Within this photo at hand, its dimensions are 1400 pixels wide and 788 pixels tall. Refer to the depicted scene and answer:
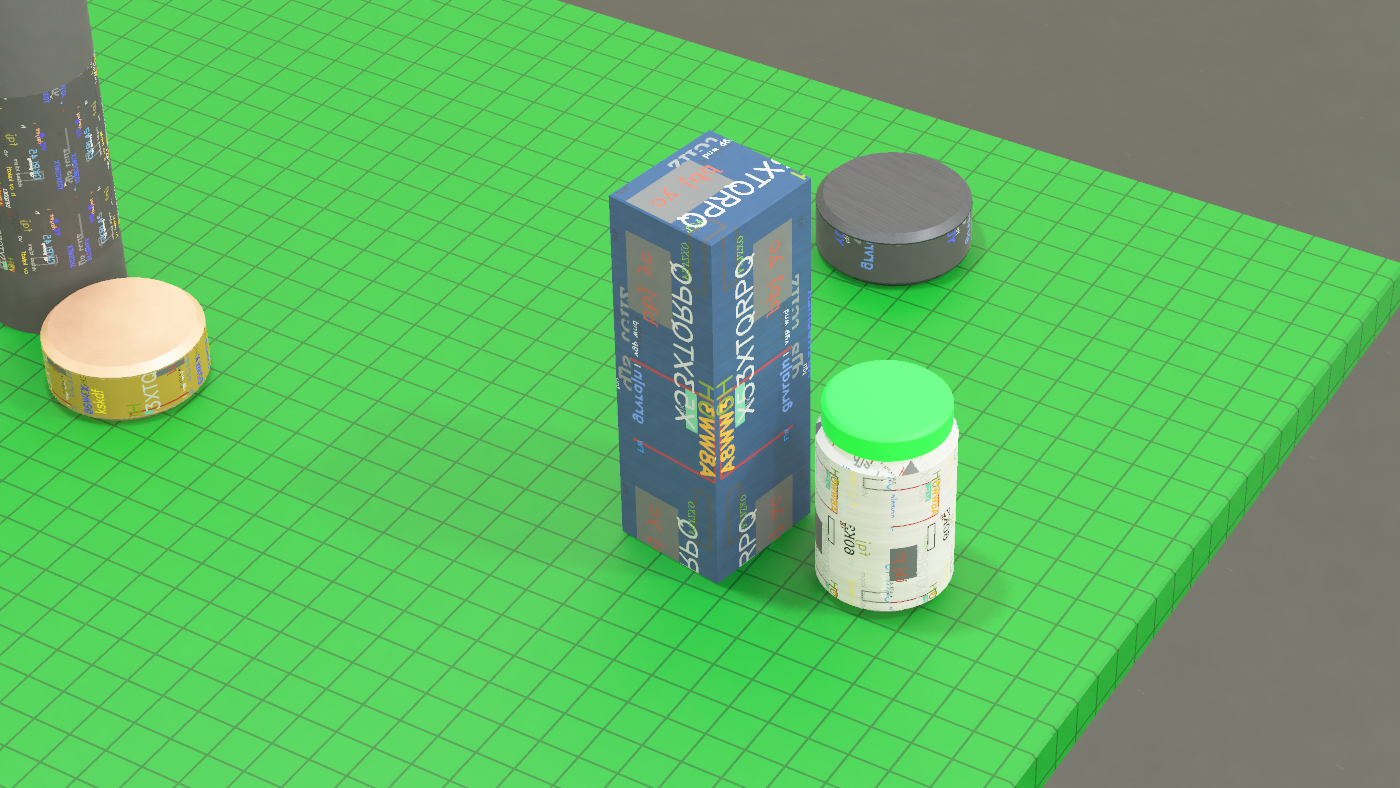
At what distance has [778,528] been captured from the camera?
170.1 centimetres

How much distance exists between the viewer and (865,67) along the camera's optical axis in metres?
3.690

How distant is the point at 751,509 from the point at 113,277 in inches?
15.74

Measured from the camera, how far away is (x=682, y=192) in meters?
1.586

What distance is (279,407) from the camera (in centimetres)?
179.4

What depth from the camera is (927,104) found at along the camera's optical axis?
3.632 meters

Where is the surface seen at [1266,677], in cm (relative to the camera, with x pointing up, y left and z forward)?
(-24.0, -47.9, 293.3)

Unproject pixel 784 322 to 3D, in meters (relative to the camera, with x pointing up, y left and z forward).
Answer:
(0.034, -0.040, 1.628)

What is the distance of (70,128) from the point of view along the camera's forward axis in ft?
5.837

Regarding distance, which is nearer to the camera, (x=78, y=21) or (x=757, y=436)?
(x=757, y=436)

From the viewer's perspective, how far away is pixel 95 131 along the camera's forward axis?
5.899ft

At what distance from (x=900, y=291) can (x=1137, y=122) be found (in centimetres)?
178.3

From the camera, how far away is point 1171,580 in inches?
66.19

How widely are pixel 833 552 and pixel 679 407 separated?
0.102 metres

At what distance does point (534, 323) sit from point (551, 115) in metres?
0.200

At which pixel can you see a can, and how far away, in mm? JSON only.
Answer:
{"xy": [893, 219], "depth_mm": 1856}

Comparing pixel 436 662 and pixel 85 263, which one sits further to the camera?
pixel 85 263
